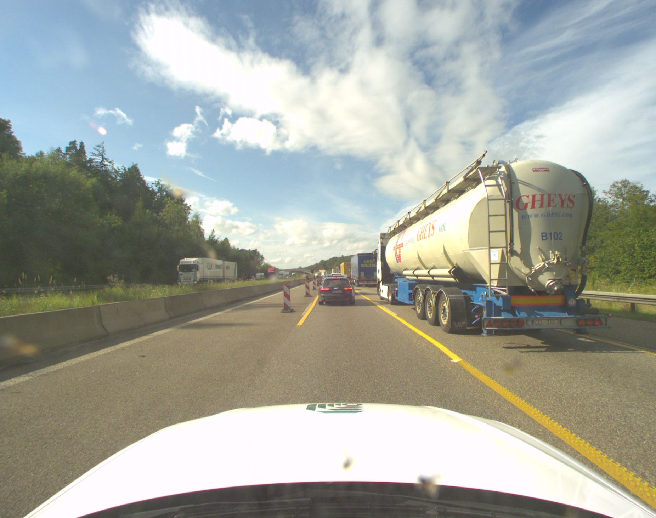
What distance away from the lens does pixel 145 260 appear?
51.1m

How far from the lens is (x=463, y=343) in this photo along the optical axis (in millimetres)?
7274

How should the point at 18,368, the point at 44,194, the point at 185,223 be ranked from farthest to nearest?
the point at 185,223
the point at 44,194
the point at 18,368

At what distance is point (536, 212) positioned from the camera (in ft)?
20.7

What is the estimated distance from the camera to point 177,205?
200 ft

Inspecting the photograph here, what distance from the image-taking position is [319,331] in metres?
9.14

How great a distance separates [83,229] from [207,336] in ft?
116

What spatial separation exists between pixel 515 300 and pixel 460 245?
172cm

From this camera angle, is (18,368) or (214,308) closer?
(18,368)

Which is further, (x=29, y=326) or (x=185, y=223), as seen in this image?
(x=185, y=223)

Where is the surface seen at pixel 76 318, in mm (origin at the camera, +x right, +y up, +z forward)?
(-6048, -1424, 8294)

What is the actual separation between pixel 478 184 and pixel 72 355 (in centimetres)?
890

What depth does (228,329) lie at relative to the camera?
32.1ft

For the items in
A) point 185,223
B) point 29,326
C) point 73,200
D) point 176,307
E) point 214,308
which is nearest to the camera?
point 29,326

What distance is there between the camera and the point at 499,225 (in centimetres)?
660

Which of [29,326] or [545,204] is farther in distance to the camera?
[29,326]

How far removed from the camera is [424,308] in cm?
1086

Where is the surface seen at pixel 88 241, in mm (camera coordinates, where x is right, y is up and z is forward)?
(-24394, 1730, 35475)

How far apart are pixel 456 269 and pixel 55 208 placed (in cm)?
3931

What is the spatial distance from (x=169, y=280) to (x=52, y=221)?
26.4 meters

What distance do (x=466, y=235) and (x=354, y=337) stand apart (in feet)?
11.1

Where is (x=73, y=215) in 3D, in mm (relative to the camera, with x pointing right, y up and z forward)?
(-25595, 4310, 35016)

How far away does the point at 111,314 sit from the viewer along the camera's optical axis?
9.51 metres
